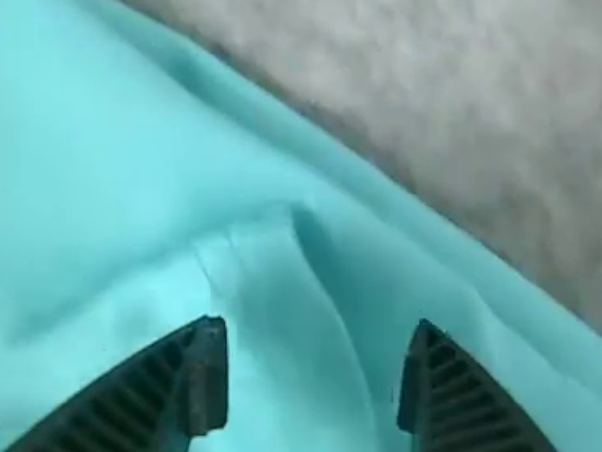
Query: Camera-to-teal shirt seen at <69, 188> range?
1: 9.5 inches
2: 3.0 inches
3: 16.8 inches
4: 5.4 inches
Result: 4
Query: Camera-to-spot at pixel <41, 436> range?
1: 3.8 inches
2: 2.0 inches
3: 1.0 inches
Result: 1
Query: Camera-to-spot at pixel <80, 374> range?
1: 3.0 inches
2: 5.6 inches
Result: 2
